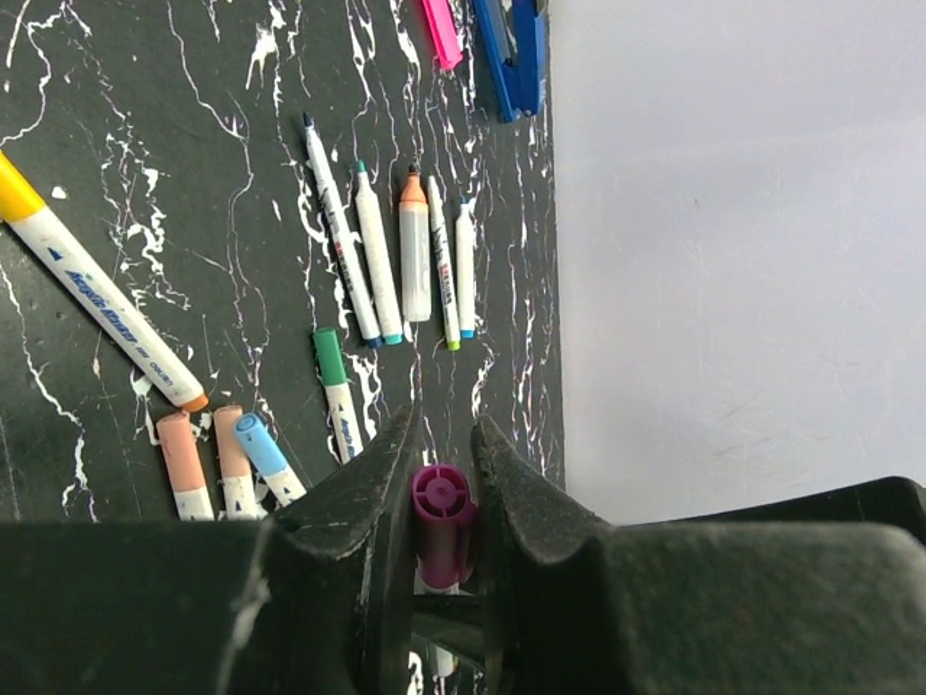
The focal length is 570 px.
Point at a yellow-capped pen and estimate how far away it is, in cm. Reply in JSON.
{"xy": [31, 217], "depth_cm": 17.5}
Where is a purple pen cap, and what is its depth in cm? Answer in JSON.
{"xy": [444, 510], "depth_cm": 11.5}
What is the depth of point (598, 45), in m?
0.68
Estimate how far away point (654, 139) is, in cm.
66.0
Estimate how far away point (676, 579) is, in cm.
3.1
